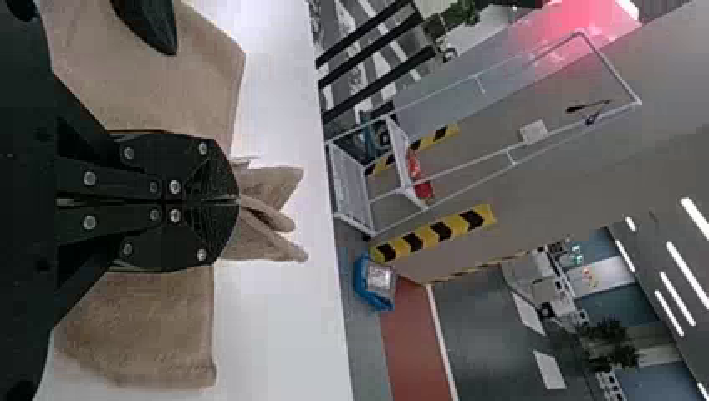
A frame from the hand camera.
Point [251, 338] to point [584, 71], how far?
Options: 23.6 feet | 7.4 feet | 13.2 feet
7.4 feet
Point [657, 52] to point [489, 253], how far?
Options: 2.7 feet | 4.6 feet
4.6 feet
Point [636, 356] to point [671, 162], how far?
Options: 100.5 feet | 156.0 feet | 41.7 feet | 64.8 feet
41.7 feet
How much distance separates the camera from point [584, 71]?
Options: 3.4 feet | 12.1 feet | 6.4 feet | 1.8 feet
6.4 feet
